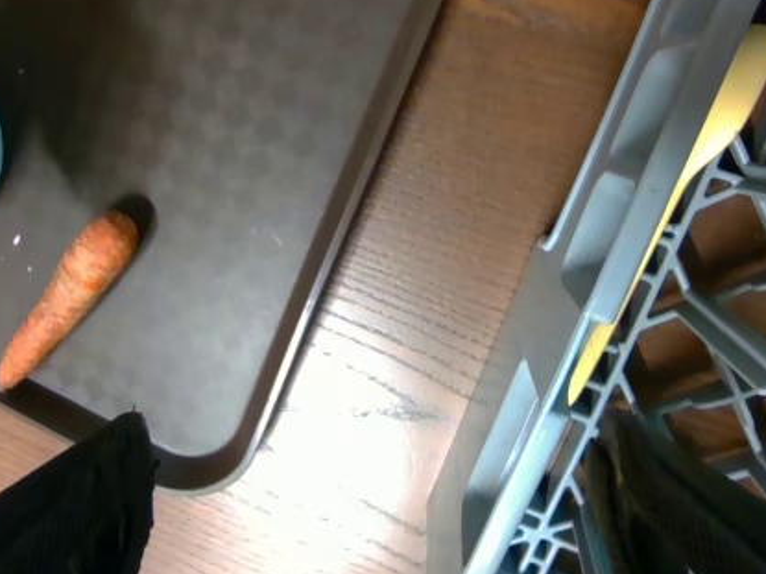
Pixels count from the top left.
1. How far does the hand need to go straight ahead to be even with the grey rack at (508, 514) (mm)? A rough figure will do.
approximately 60 mm
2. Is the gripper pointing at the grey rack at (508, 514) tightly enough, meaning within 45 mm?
no
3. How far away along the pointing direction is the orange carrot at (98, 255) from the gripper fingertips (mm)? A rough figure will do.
approximately 178 mm
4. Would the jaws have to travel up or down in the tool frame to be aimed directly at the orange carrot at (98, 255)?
down
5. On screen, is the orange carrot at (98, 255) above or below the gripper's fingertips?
above
